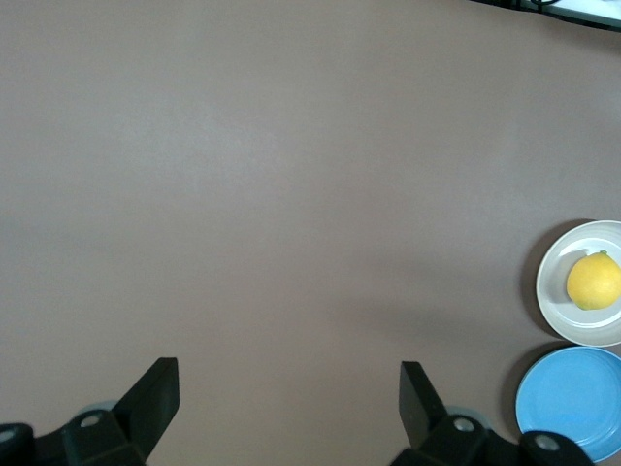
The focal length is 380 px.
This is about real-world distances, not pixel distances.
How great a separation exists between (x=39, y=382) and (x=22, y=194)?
313 mm

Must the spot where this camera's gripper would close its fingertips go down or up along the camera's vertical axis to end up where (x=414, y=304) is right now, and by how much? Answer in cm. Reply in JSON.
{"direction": "down", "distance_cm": 4.6}

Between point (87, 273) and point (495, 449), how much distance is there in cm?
65.6

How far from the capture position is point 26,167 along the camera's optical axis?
1.941ft

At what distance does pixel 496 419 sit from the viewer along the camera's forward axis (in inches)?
24.45

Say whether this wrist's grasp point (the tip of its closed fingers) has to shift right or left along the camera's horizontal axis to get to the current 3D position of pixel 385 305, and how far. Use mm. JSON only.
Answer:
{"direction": "right", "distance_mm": 126}

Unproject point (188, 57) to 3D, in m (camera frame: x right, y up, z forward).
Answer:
(-0.191, 0.275, 0.572)

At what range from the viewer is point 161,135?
0.584m

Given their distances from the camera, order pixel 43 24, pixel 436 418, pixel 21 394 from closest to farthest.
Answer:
pixel 436 418, pixel 43 24, pixel 21 394

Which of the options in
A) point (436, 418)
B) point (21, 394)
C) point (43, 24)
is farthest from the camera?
point (21, 394)

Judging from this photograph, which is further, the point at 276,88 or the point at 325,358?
the point at 325,358

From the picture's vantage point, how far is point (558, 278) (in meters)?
0.581

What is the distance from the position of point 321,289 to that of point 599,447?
51.8 centimetres

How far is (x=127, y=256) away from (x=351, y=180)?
0.380 meters

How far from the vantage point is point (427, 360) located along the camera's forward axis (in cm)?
61.3

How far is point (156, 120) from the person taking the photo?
1.909 ft

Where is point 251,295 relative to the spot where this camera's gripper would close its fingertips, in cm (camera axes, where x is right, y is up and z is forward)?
(-8.9, -3.2, 44.3)

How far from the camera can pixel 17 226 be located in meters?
0.601

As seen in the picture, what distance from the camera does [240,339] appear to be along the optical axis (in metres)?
0.615

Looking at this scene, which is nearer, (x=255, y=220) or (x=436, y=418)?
(x=436, y=418)

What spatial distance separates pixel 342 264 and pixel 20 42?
0.601 m

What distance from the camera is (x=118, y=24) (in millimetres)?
569

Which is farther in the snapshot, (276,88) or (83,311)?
(83,311)

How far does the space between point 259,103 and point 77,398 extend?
1.886ft

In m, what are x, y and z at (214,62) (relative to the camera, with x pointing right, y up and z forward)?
(-0.151, 0.267, 0.572)

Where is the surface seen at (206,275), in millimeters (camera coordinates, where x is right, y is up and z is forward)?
(-173, -61, 605)

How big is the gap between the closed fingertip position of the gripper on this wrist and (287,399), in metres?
0.505
